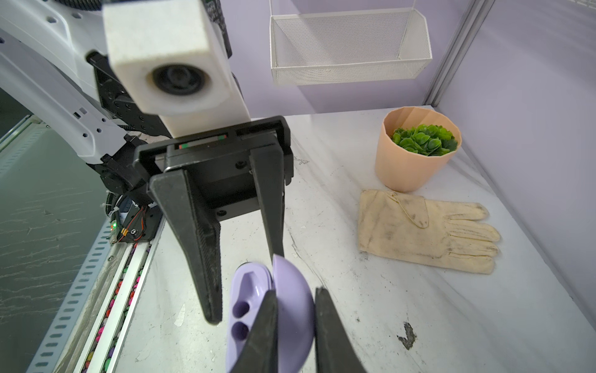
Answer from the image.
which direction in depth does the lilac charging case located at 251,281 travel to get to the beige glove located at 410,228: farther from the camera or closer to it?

Farther.

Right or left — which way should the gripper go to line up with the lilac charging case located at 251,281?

Left.

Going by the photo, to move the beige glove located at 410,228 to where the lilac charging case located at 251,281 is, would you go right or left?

Left.

